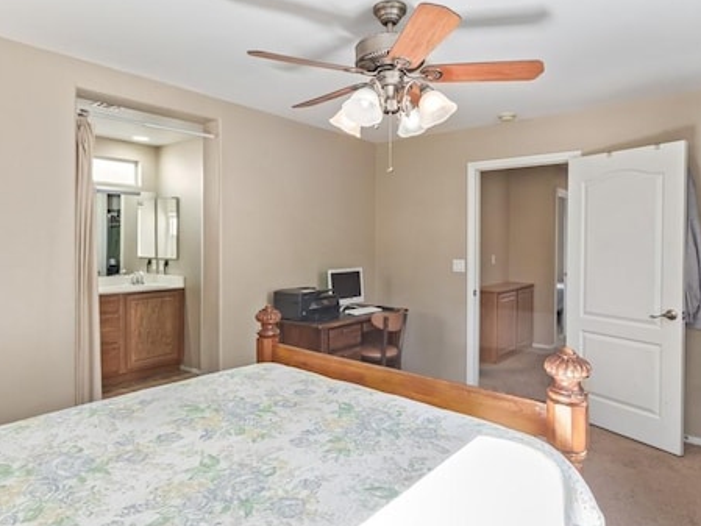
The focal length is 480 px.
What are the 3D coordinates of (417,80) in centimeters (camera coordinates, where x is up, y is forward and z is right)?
(76, 198, 28)

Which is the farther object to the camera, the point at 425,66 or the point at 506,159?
the point at 506,159

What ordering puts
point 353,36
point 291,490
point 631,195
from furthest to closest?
point 631,195 > point 353,36 > point 291,490

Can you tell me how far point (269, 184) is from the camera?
3808mm

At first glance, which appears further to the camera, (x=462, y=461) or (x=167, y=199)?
(x=167, y=199)

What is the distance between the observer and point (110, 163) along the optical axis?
458cm

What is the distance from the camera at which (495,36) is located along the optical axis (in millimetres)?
2324

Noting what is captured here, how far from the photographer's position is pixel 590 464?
2.96 m

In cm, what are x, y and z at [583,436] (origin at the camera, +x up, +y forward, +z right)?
(-54, 154, 73)

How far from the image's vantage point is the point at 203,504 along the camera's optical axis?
3.71 feet

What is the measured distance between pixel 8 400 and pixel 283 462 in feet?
6.22

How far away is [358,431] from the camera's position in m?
1.57

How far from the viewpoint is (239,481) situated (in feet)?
4.09

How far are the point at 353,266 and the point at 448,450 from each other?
326 cm

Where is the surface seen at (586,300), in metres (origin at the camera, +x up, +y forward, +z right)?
(-0.27, 3.60, 1.73)

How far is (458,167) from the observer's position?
14.1 ft

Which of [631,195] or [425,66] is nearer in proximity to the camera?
[425,66]

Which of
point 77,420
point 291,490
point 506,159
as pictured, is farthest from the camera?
point 506,159

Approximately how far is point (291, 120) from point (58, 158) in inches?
74.2

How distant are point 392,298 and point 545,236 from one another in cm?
234

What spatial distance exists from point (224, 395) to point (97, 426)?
18.7 inches

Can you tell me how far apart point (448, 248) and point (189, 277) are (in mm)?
2488

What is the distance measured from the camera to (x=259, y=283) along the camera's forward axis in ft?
12.4
